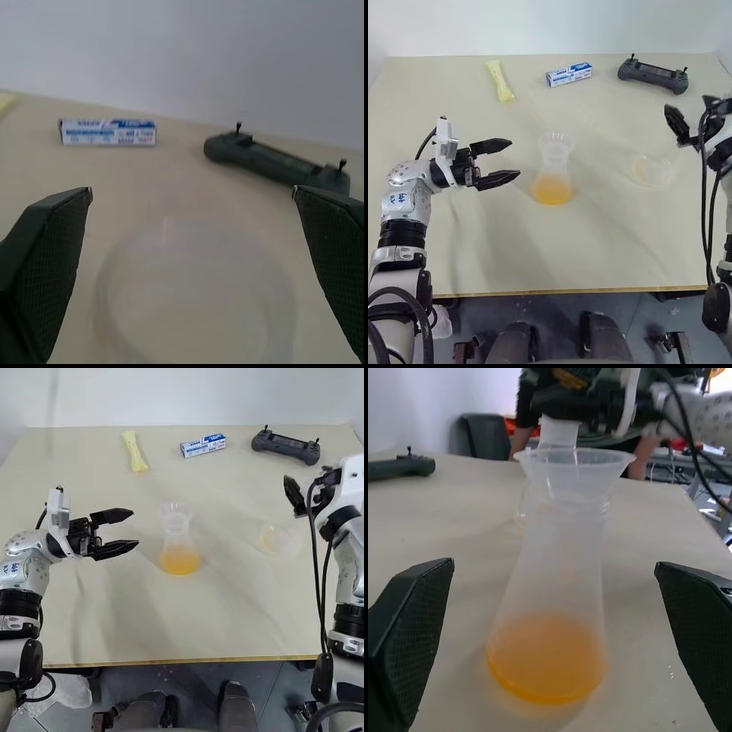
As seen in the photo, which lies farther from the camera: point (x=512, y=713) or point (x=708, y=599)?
point (x=512, y=713)

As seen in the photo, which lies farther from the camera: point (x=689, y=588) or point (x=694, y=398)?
point (x=694, y=398)

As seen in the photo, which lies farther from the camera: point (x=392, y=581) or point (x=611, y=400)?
point (x=611, y=400)

